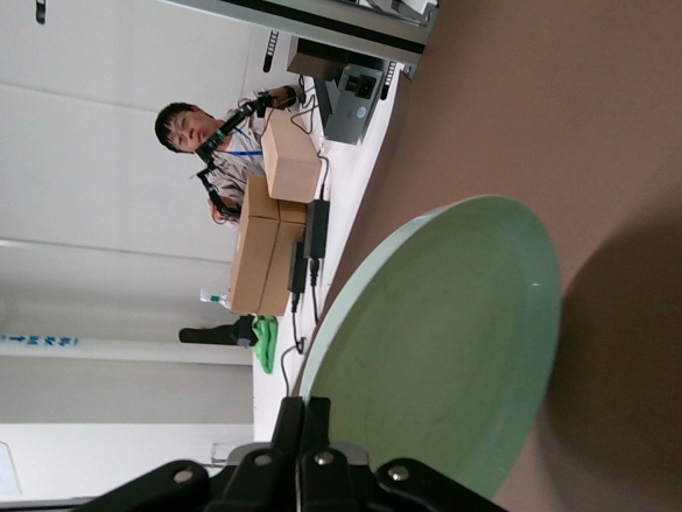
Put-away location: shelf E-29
### The point at column 9, row 233 is how far from the camera in cm?
232.9 cm

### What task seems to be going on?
Gripping a green plate

### Tell me how far into the scene the point at column 125, row 119 sits, measured from the camera. [cm]
208.3 cm

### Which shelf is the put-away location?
E-29

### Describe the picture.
A black gripper is at the edge of a light green plate over a brown surface, with a person, cardboard boxes and cables on a white table in the background.

### Answer this for the image: the green plate @ column 445, row 342 closer to the camera than the point at column 211, row 420?
yes

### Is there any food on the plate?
No, it's empty

